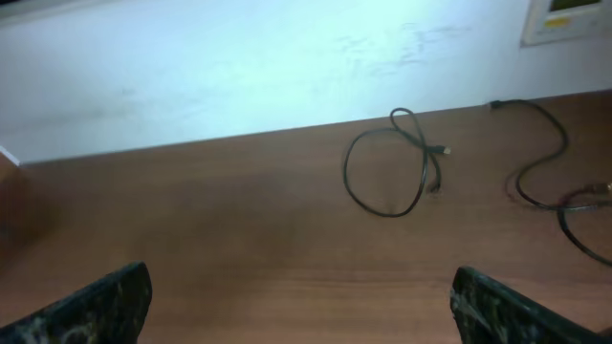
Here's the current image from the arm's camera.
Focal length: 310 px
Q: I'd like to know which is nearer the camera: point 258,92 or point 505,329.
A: Point 505,329
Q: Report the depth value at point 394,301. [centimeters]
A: 44.4 cm
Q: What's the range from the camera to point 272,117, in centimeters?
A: 76.8 cm
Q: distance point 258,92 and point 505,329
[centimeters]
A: 70.1 cm
